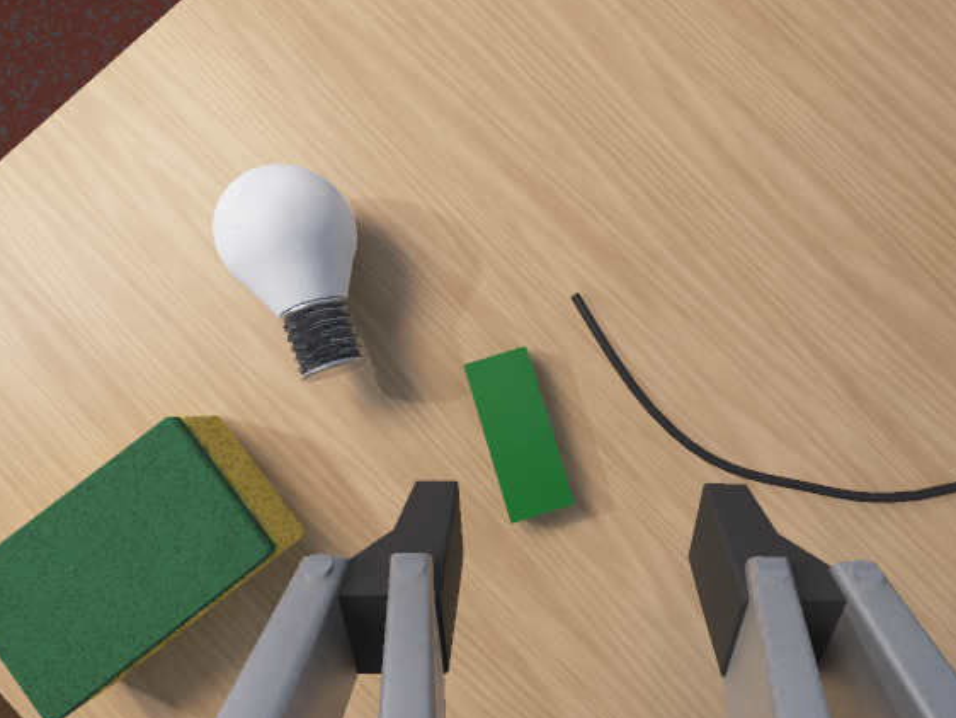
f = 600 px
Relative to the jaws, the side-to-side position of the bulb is 3.7 in to the left.
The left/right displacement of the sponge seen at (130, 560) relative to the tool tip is 6.0 in to the left.
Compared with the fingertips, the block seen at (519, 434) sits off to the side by 0.6 in to the left.
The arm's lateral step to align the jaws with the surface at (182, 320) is 6.3 in to the left.
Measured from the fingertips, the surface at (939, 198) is 9.6 in away.
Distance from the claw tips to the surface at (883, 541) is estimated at 7.7 in.
